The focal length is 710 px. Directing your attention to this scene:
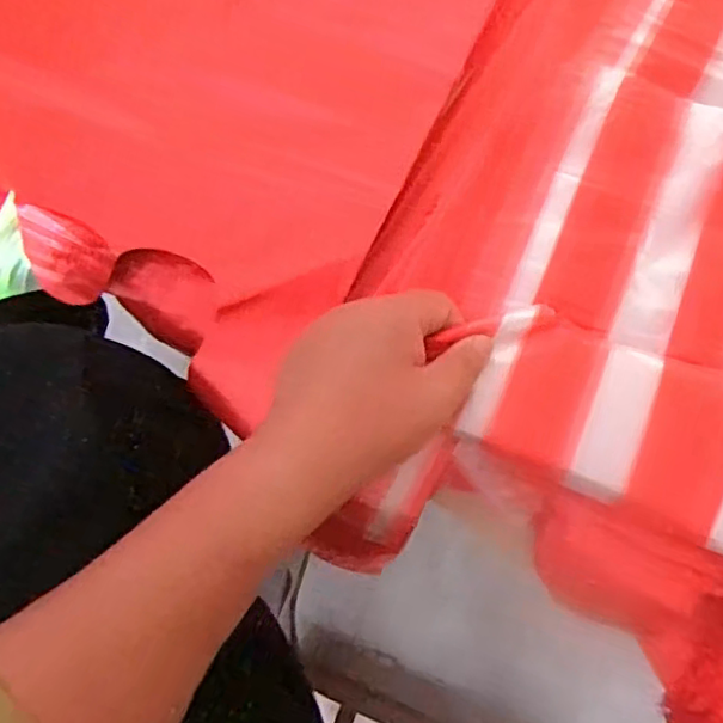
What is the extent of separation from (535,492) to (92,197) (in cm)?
32.4

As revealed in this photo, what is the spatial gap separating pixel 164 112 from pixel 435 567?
58.8 cm

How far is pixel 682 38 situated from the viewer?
0.428 m

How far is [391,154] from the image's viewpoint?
19.04 inches

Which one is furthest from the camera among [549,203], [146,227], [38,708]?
[146,227]

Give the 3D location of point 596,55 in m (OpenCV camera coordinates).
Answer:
(0.152, -0.197, 0.427)

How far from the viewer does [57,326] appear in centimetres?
46.1

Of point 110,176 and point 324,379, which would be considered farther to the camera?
point 110,176

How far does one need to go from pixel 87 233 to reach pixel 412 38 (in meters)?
0.259

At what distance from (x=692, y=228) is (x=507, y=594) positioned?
56.9cm

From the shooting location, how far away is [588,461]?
37.5 centimetres

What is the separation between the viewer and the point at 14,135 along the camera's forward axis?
45.8 cm

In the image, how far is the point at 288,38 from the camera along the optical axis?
482mm

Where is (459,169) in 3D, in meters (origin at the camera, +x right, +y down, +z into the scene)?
(0.061, -0.120, 0.424)

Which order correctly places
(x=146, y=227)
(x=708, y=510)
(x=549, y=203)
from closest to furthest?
1. (x=708, y=510)
2. (x=549, y=203)
3. (x=146, y=227)

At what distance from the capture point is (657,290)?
15.52 inches

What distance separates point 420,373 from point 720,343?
0.173 m

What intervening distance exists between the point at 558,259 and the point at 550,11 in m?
0.184

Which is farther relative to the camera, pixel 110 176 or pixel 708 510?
pixel 110 176

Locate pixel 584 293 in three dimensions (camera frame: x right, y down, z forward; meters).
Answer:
(0.129, -0.040, 0.400)

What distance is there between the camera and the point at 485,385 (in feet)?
1.285

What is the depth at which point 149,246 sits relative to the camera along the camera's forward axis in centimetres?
45.0

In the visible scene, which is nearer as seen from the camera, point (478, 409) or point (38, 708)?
point (38, 708)
